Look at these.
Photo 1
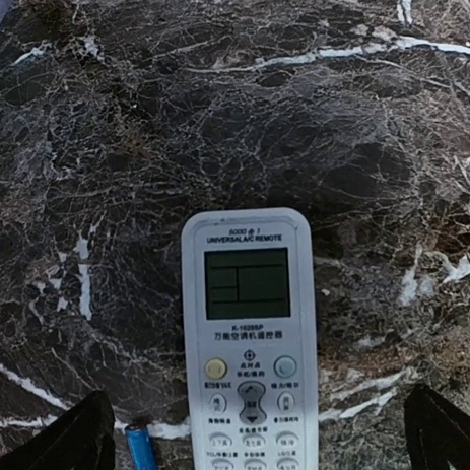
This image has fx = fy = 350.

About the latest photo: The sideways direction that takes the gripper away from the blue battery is right.
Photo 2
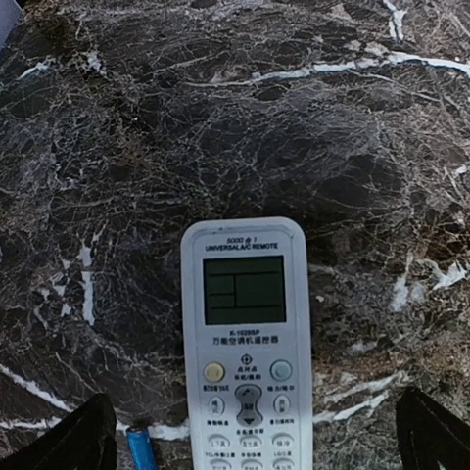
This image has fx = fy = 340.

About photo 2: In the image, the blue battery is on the left.
